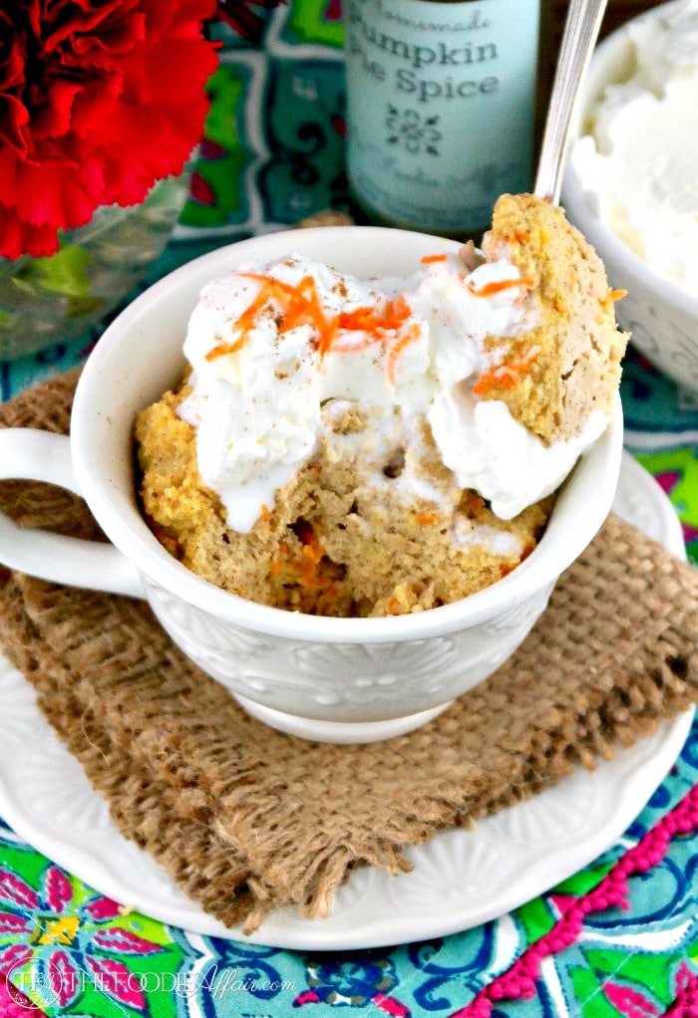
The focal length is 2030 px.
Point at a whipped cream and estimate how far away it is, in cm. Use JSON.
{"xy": [365, 364], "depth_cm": 35.9}
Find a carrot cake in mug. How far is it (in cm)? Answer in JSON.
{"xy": [383, 418], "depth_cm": 36.3}
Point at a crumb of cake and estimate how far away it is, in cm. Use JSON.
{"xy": [563, 329], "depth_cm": 35.4}
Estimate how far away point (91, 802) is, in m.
0.391
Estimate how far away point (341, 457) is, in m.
0.363
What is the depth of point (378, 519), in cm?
36.8
